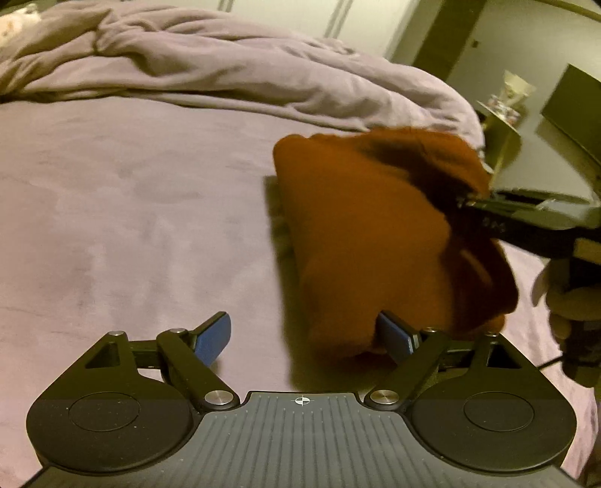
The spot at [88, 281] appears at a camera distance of 6.8 in.
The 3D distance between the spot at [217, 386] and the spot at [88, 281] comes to 7.1 in.
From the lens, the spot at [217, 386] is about 2.6 in away.
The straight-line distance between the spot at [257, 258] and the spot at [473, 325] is 7.1 in.
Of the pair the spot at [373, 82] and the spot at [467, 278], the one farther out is the spot at [373, 82].
